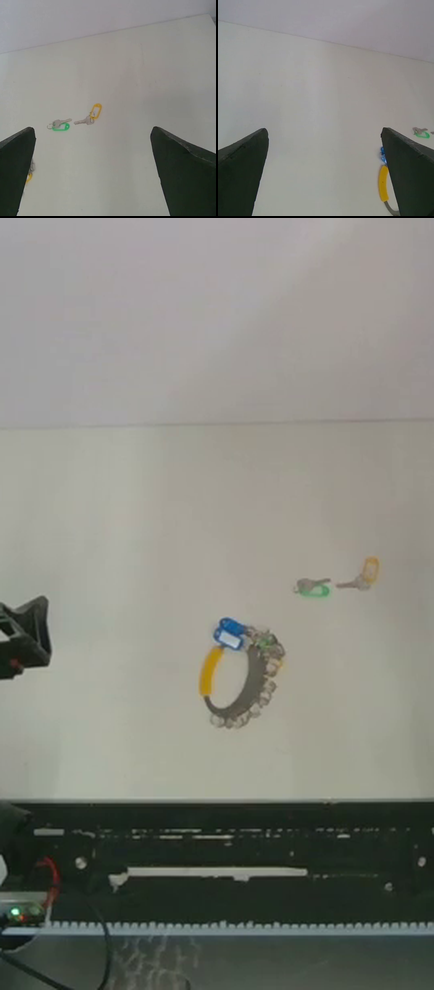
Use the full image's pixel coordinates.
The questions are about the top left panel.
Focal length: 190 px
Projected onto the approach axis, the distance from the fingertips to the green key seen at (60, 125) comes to 20.1 centimetres.
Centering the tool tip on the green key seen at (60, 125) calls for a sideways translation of 8.7 centimetres left.
